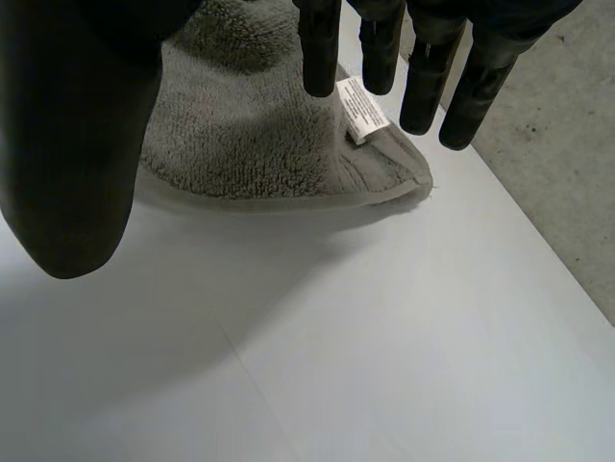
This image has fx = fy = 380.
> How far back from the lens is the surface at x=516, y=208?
Roughly 0.547 metres.
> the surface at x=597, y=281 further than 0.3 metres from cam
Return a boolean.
True
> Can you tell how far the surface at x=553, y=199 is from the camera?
Roughly 0.538 metres.
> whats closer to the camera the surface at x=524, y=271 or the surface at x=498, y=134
The surface at x=524, y=271.
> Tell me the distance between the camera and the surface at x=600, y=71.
Roughly 0.477 metres.
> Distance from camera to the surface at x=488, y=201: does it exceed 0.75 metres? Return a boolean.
False
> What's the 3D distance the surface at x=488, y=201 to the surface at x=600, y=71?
Roughly 0.214 metres.
